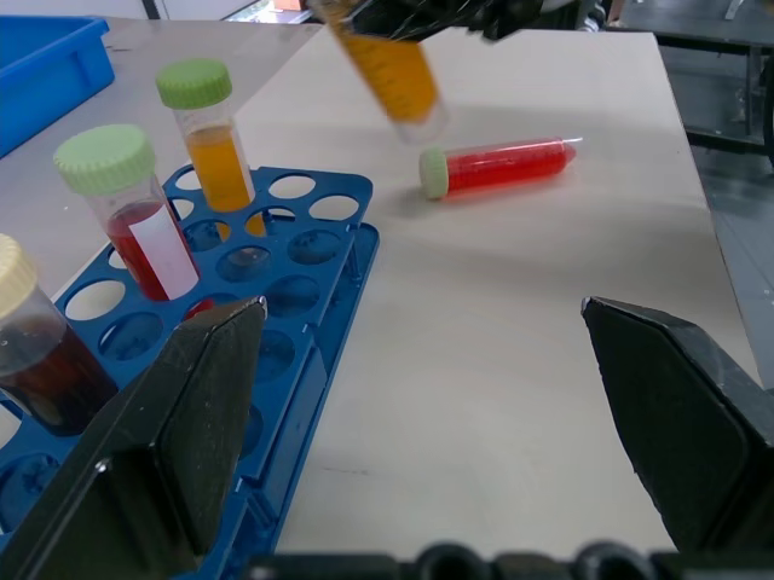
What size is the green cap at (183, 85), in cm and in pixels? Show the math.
Real span ≈ 3.4 cm
Endpoints: (158, 92), (228, 75)
Span in pixels = √((228 - 158)² + (92 - 75)²) = 72 px
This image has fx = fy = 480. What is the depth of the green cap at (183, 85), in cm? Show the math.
Depth = focal length · real span / span in pixels = 480 · 3.4 / 72 = 22.7 cm
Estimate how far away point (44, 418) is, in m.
0.174
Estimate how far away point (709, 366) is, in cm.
6.8
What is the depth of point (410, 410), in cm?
22.4
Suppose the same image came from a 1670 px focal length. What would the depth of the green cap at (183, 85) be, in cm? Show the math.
Depth = focal length · real span / span in pixels = 1670 · 3.4 / 72 = 78.9 cm
